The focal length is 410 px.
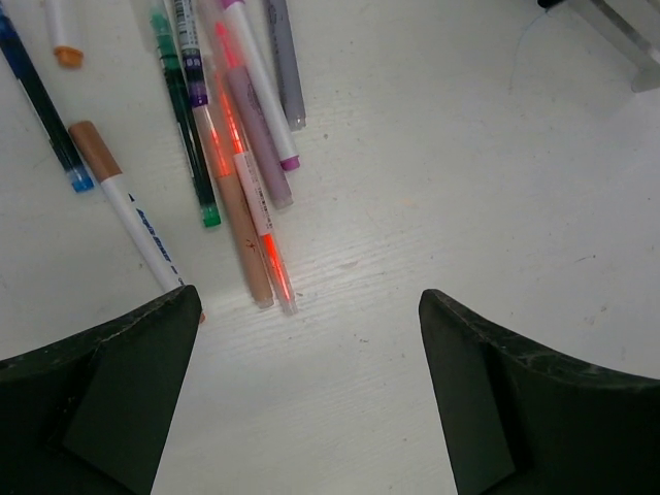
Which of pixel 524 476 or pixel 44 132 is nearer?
pixel 524 476

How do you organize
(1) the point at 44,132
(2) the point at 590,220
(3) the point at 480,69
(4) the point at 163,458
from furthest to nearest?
(2) the point at 590,220, (3) the point at 480,69, (4) the point at 163,458, (1) the point at 44,132

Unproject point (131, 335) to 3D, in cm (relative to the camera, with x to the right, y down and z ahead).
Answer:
(-4.7, 2.1, 10.0)

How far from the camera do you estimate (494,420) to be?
86 mm

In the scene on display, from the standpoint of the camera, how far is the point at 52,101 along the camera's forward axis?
0.664 feet

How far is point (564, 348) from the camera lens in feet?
1.083

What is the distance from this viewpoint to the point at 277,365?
25.8 cm

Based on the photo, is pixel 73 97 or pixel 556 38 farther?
pixel 556 38

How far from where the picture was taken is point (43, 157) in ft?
0.672

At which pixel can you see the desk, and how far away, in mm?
(443, 186), 278 mm

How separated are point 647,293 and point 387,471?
0.899 ft

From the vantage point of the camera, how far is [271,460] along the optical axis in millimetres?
265

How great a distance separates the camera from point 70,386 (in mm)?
76

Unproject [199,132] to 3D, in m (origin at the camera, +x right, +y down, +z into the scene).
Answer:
(-0.068, -0.066, 0.223)

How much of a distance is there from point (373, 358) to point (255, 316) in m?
0.089

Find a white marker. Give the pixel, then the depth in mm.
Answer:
(141, 222), 221 mm

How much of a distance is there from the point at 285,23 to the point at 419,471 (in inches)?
12.52

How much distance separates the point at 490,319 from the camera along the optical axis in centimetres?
30.4

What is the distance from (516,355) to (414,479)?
266mm
